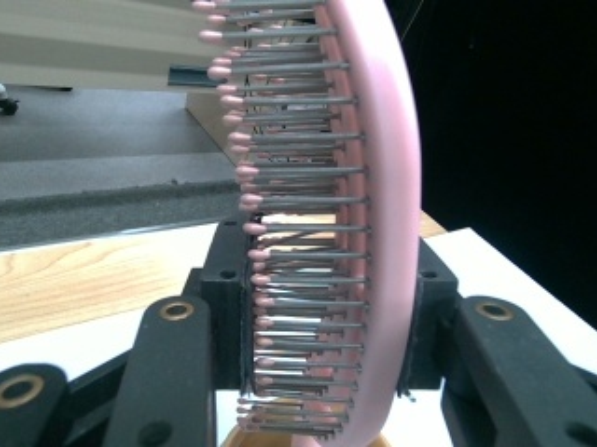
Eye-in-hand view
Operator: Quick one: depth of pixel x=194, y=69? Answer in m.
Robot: Approximately 1.322 m.
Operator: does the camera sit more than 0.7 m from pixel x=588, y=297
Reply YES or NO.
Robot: YES
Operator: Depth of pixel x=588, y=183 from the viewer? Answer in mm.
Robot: Looks like 1002 mm.
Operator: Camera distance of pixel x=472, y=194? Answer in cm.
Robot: The depth is 126.1 cm.
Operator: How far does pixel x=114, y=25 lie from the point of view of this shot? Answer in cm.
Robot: 109.5 cm from the camera.
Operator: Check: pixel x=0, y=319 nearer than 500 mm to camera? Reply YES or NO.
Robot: YES
